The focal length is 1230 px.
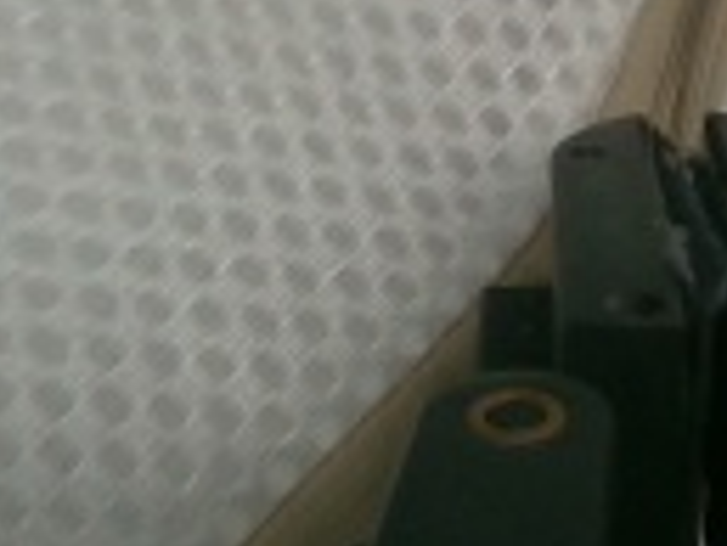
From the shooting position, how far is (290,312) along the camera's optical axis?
0.089 metres

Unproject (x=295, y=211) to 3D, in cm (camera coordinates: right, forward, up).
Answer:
(-0.5, 9.1, 0.5)

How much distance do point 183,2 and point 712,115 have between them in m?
0.043

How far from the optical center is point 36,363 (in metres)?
0.085

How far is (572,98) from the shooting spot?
0.099 m

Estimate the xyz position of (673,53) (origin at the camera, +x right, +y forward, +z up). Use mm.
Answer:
(28, 105, 19)

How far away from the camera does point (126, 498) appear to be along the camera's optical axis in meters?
0.085

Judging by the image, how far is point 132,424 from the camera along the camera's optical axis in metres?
0.085

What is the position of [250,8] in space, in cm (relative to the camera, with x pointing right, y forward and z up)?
(-0.8, 9.4, 2.0)

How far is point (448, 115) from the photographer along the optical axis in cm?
9.6

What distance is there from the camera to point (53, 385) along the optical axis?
8.5 cm

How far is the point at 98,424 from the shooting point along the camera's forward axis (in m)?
0.085

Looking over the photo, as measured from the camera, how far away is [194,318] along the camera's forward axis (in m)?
0.087
